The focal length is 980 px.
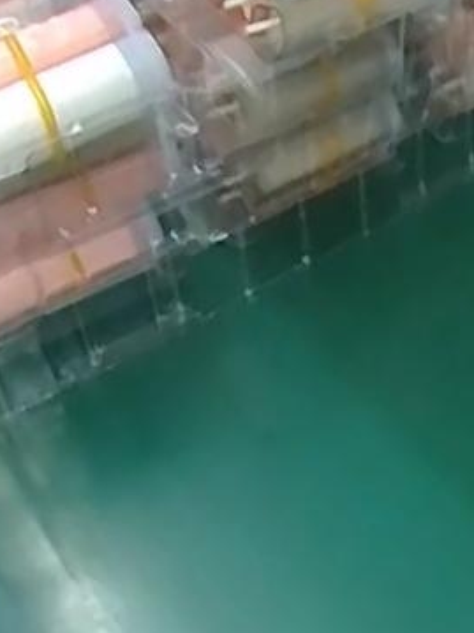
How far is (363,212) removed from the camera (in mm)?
344

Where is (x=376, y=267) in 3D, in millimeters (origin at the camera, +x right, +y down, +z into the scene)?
(50, -18, 348)

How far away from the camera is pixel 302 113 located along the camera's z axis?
12.79 inches

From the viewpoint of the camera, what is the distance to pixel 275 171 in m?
0.335

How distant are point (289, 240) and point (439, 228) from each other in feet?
0.196

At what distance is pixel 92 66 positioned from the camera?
10.12 inches

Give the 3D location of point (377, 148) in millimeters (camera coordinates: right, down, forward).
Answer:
(52, -62, 360)

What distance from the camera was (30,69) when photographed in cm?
25.0

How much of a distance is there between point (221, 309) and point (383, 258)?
0.207ft

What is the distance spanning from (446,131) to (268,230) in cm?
9.0

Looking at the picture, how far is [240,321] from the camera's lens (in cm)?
33.4

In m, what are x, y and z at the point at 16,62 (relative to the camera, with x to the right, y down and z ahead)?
(-0.054, -0.063, 0.247)

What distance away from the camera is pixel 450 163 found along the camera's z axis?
1.199ft

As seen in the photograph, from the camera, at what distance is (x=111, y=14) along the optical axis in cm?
26.1

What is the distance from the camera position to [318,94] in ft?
1.056
